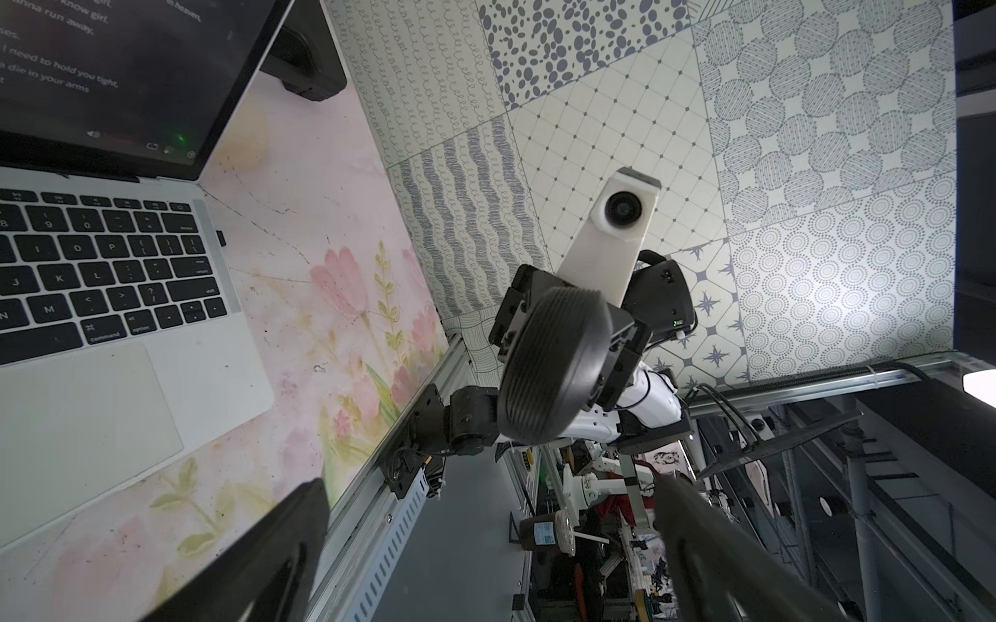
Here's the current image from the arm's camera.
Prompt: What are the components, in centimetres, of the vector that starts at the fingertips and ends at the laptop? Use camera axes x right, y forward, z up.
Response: -26.2, 16.0, 0.2

